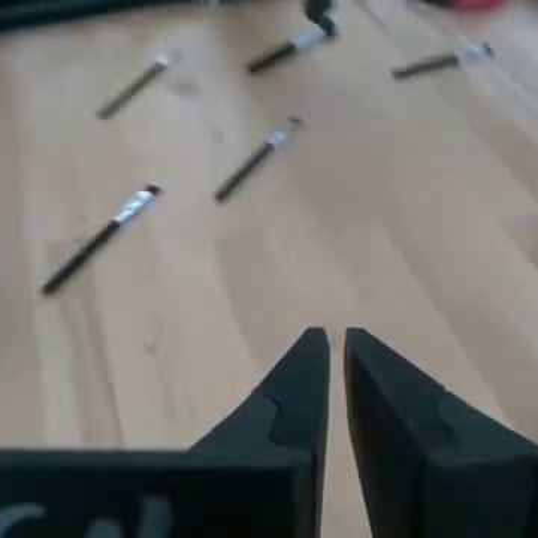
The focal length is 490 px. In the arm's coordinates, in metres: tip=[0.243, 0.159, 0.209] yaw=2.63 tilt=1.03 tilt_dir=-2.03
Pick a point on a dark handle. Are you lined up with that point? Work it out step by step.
Dark handle: at (100, 238)
Going straight down, the gripper lands at: (343, 535)
Offset right in the picture ≈ -0.196 m
Offset up in the picture ≈ 0.225 m
Picture right, in the arm's axes = (cos(yaw), sin(yaw)) = (cos(2.63), sin(2.63)) = (-0.872, 0.490)
Picture up, in the arm's axes = (-sin(yaw), cos(yaw)) = (-0.490, -0.872)
Move = offset right × picture right + offset up × picture up = -0.196 × (-0.872, 0.490) + 0.225 × (-0.490, -0.872) = (0.061, -0.292) m
New position = tip + move = (0.243, 0.159) + (0.061, -0.292) = (0.304, -0.133) m
Length of the move = √(0.061² + (-0.292)²) = 0.298 m
Lined up (within 0.02 m)? 0.298 ≥ 0.02, so no
